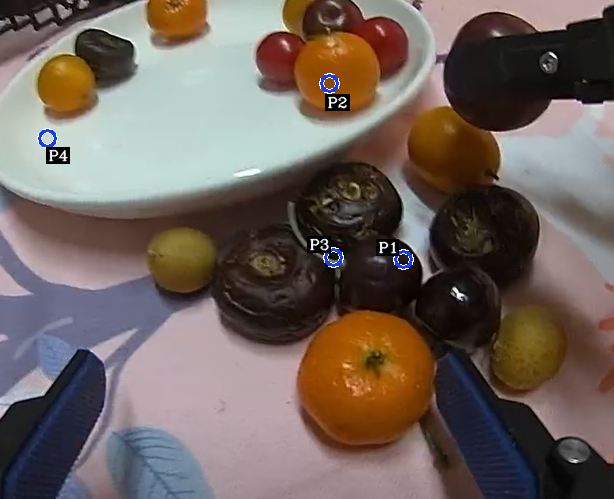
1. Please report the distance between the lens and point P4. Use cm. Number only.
23.7
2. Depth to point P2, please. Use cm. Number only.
20.4
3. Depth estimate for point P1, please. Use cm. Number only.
14.1
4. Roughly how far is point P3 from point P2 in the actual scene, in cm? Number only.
8.7
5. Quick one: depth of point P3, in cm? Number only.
16.6
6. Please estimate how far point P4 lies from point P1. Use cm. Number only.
21.5
